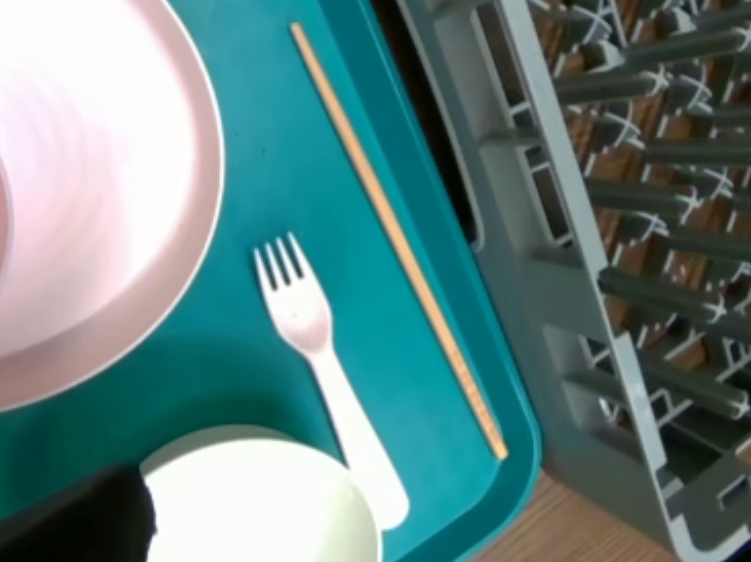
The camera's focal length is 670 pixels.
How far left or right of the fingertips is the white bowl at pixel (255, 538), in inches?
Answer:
3.6 inches left
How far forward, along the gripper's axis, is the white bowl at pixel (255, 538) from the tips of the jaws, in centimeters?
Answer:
13.3 centimeters
